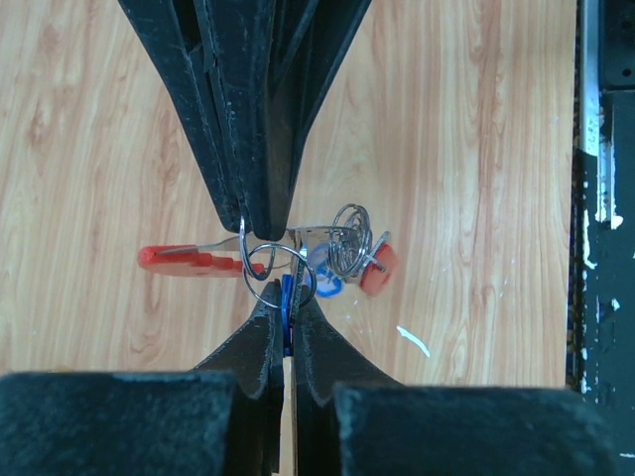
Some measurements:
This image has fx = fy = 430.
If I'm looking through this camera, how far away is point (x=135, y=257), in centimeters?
42.7 centimeters
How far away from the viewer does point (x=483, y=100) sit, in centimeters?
37.4 centimeters
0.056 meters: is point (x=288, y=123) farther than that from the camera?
yes
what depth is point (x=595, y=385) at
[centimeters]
32.2 centimeters
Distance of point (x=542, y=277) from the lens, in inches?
13.4 inches
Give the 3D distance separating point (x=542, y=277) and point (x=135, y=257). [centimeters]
37.0 centimeters
